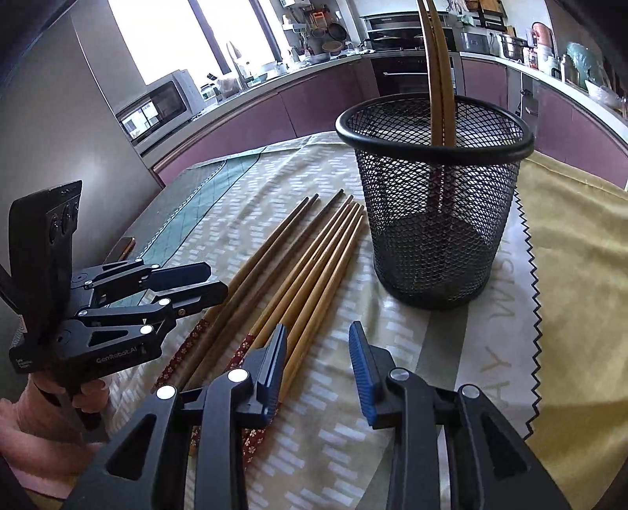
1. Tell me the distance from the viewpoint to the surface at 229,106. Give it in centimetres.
72.0 centimetres
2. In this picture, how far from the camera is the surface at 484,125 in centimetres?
8.5 centimetres
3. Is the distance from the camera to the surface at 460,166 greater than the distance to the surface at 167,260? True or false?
False
